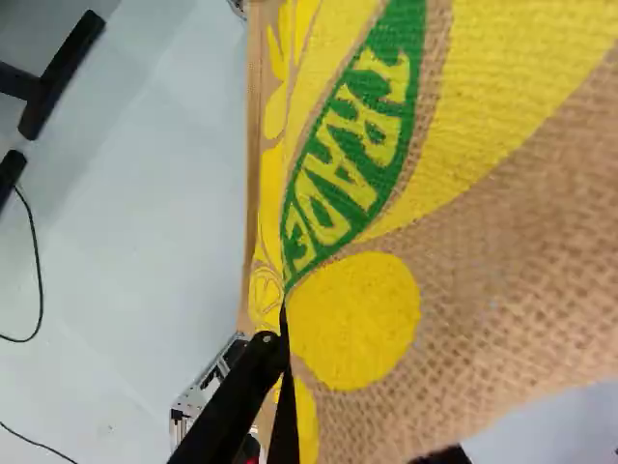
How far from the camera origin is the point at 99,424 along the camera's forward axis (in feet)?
3.778

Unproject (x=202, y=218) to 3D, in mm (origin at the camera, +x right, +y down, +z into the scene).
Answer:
(-486, -96, 974)

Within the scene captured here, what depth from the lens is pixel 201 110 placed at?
0.910m

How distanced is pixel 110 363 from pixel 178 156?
105.1cm

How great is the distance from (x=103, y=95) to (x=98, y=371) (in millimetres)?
1275

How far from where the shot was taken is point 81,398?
3.731 ft

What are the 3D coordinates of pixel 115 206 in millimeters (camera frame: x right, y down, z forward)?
(-879, -154, 994)

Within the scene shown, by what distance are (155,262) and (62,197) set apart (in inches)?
20.37

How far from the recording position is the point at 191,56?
883 millimetres

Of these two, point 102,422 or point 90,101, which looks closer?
point 90,101

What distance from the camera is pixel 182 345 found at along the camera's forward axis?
1059 millimetres

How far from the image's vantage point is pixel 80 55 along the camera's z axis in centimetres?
90.0

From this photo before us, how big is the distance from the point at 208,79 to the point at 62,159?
752 millimetres

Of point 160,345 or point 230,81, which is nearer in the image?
point 230,81

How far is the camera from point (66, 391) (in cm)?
114.0

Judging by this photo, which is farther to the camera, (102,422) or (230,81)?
(102,422)

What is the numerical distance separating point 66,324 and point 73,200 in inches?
23.77

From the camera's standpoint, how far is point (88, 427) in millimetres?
1160

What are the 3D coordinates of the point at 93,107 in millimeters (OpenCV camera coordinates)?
(-941, -563, 941)

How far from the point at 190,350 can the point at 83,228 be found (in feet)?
2.397

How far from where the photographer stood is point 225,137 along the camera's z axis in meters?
0.917
